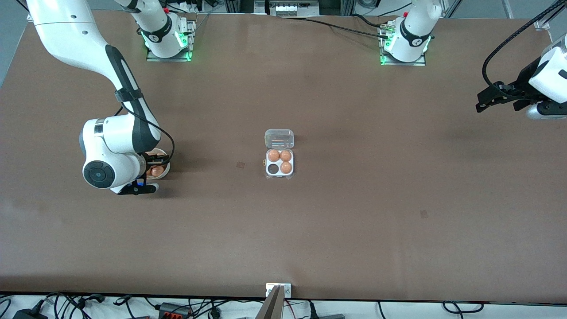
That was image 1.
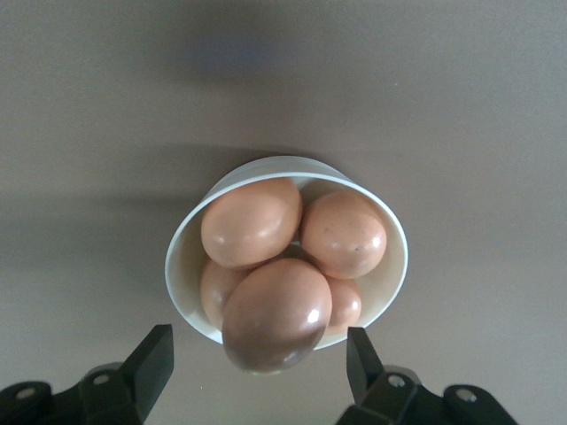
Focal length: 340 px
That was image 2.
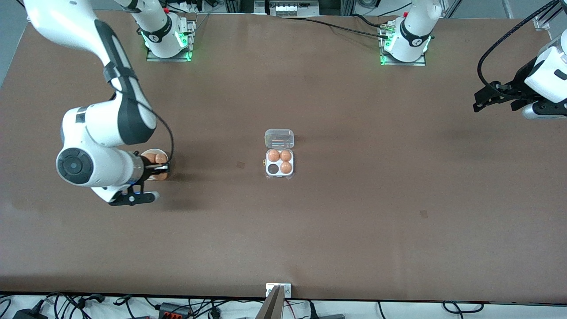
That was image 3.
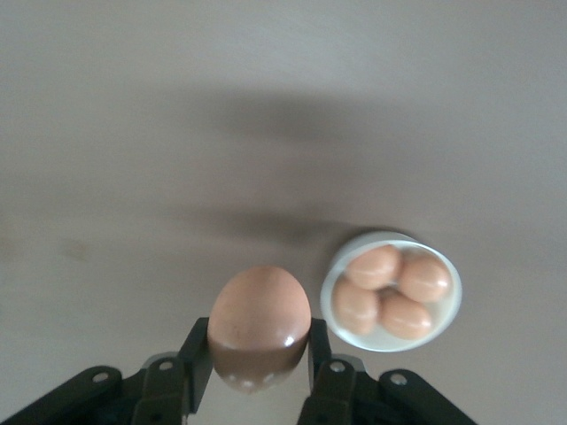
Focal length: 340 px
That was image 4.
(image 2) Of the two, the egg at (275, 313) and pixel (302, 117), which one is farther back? pixel (302, 117)
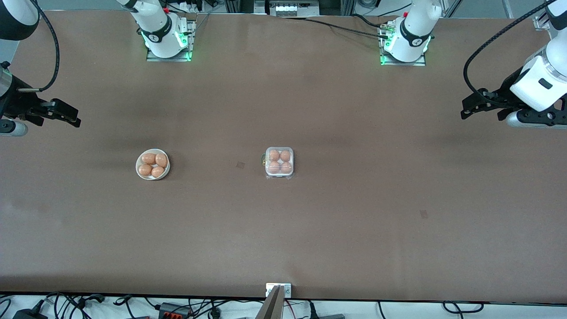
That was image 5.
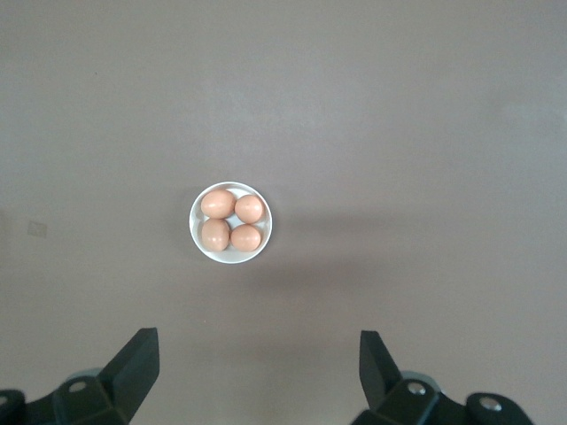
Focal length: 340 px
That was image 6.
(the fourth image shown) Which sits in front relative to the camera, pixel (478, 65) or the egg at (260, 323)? the egg at (260, 323)
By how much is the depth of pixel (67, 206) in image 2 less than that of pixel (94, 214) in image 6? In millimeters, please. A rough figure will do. 350 mm
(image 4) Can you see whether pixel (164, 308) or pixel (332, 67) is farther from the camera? pixel (164, 308)
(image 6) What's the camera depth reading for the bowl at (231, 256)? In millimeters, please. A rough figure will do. 506 mm
